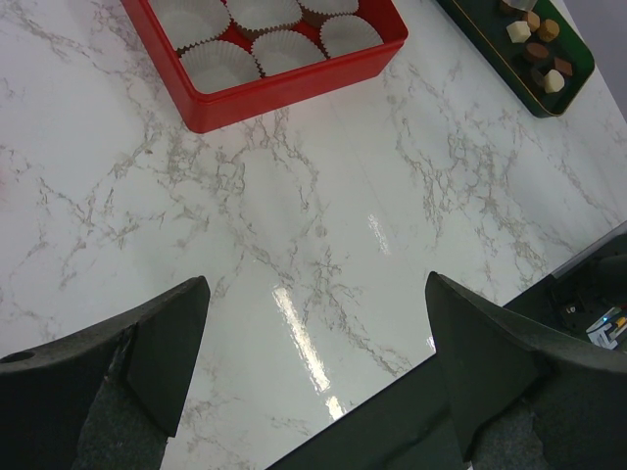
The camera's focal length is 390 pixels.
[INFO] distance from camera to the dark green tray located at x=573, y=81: 58.5 centimeters
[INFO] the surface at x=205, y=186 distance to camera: 35.8 centimeters
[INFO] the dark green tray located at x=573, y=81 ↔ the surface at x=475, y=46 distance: 18.1 centimeters
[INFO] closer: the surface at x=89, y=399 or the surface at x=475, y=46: the surface at x=89, y=399
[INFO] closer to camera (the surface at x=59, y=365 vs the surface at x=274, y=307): the surface at x=59, y=365
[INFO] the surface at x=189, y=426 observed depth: 31.1 centimeters
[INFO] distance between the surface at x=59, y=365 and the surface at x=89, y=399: 1.1 centimeters
